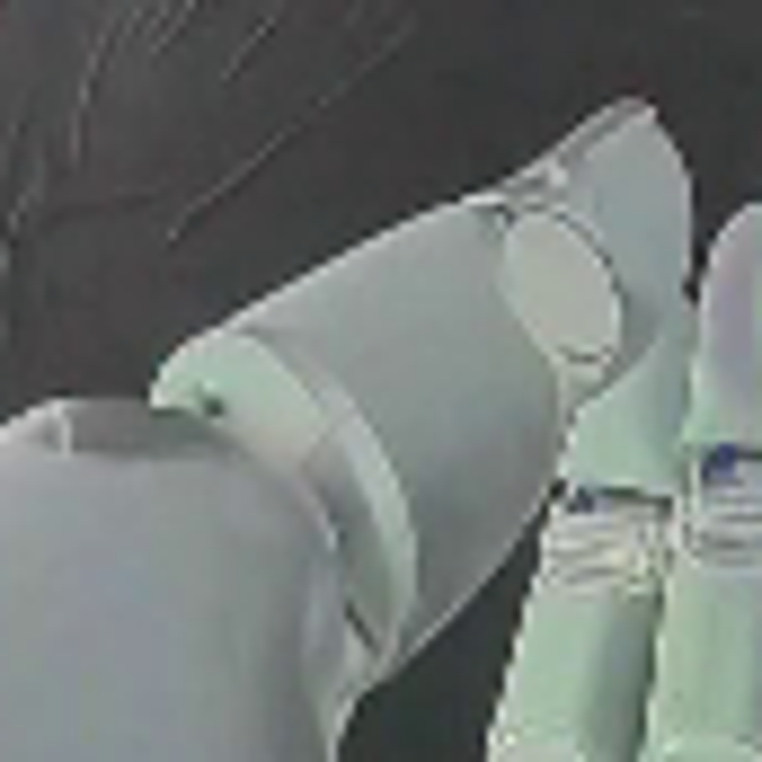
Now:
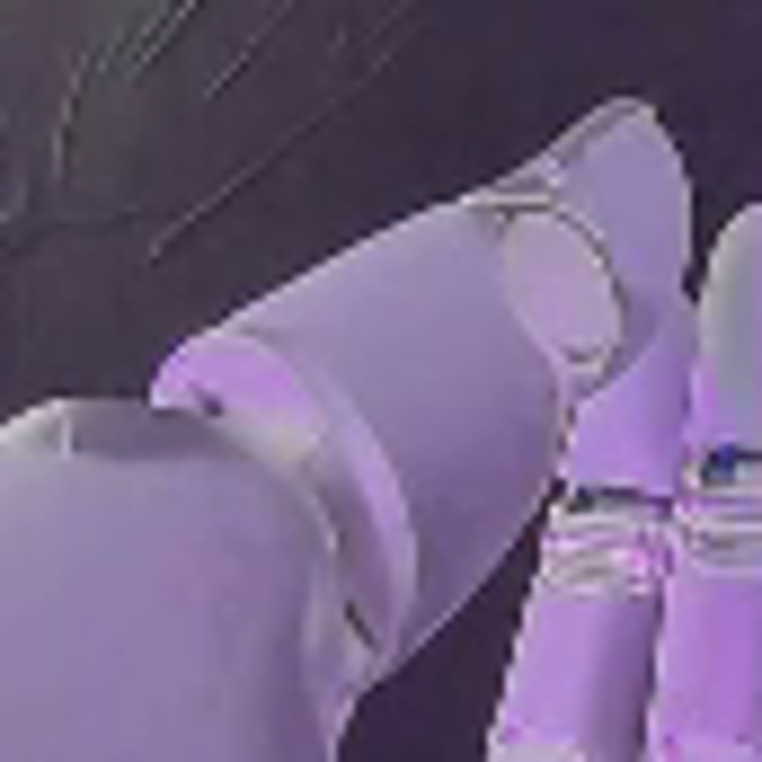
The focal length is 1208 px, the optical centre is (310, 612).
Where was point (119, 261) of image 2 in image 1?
[138, 243]
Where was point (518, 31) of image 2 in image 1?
[536, 1]
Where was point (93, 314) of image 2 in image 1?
[114, 296]
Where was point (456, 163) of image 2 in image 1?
[468, 152]
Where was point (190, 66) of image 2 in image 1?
[208, 45]
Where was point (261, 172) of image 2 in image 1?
[281, 150]
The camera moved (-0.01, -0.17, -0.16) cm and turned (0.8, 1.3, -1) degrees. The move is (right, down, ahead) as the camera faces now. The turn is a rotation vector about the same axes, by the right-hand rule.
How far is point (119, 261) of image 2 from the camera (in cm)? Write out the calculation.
In image 1: (138, 243)
Lens distortion: too large to triangulate
Depth by eye ≈ 109.1 cm
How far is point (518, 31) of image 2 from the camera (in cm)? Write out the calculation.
In image 1: (536, 1)
Lens distortion: too large to triangulate
Depth by eye ≈ 101.5 cm
